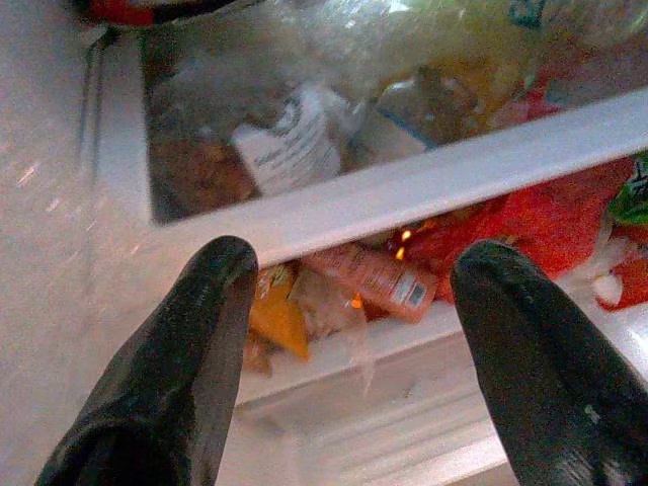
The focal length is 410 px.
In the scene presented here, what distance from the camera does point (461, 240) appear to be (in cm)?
37.2

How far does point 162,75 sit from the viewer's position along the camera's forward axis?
0.292 m

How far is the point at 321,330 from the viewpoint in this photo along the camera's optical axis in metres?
0.393

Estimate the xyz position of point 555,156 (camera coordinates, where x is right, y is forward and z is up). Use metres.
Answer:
(0.120, 0.216, 0.045)

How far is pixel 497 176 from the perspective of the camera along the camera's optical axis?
21.3 cm

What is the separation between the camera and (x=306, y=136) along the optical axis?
0.883ft

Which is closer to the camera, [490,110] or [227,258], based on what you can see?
[227,258]

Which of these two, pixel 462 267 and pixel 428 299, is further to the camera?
pixel 428 299

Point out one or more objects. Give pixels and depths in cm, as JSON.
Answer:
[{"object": "orange sachet", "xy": [376, 284], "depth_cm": 37.6}, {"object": "white shelf rail", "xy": [425, 182], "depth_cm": 21.7}]

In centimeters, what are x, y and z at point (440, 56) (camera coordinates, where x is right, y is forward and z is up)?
(9.1, 32.9, 14.8)

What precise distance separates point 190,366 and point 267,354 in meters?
0.340

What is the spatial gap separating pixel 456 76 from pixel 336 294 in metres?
0.209

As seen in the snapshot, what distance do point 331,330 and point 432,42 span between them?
267 mm

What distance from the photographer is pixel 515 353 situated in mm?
75

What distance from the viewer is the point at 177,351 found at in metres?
0.063

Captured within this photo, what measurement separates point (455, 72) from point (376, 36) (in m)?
0.069

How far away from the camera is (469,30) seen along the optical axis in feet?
1.092

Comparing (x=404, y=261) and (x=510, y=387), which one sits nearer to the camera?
(x=510, y=387)
